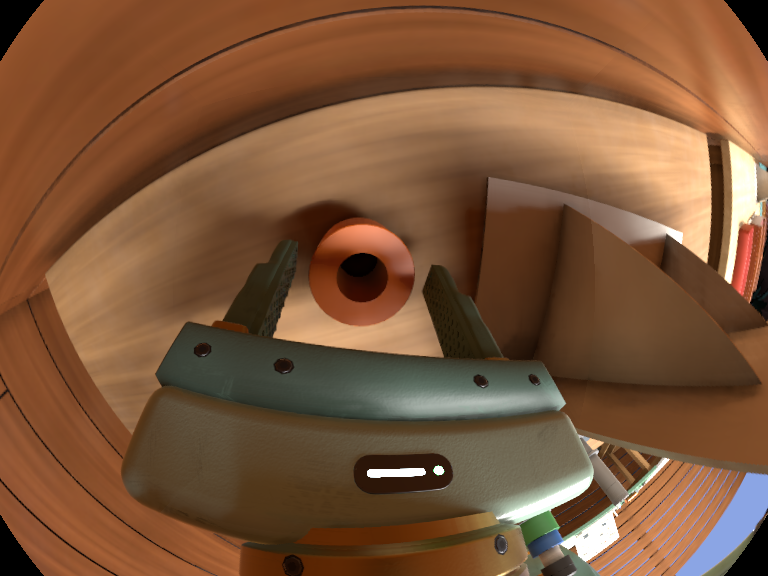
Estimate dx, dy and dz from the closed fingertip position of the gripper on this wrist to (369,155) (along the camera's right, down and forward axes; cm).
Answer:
(0.2, -7.9, 1.6)

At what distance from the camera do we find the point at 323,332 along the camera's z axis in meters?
0.205

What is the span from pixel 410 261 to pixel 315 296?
0.055m

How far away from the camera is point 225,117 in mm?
137

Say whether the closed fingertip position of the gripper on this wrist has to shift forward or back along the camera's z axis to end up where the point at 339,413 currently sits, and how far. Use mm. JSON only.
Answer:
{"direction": "back", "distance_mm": 101}

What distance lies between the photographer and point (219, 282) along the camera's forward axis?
181mm

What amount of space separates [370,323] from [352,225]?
0.184 feet

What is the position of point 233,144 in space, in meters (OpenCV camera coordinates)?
(-0.106, -0.101, 0.150)

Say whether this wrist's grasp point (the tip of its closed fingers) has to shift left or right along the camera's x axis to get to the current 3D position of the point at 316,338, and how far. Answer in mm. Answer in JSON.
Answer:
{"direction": "left", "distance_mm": 42}

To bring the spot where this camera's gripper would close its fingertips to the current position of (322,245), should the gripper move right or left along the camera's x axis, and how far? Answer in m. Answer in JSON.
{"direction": "left", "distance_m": 0.020}

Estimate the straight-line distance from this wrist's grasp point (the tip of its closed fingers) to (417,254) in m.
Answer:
0.058

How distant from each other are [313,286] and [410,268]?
53mm

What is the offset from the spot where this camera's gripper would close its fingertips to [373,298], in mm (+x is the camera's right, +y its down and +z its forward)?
(6, 18, -2)

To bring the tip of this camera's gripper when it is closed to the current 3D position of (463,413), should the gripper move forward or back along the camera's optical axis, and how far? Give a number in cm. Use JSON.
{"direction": "back", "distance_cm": 9.5}

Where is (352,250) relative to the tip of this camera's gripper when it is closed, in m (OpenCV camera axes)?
(-0.005, -0.008, -0.014)

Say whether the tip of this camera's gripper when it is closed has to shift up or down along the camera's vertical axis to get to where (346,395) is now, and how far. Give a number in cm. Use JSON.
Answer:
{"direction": "down", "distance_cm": 3.5}

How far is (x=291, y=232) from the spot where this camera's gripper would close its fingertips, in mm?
65

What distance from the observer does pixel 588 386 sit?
6.22 inches

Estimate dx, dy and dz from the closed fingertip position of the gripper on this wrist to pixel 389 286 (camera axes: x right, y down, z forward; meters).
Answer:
(0.015, 0.011, -0.005)

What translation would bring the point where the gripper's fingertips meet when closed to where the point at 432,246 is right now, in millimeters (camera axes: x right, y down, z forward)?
(47, -19, 43)
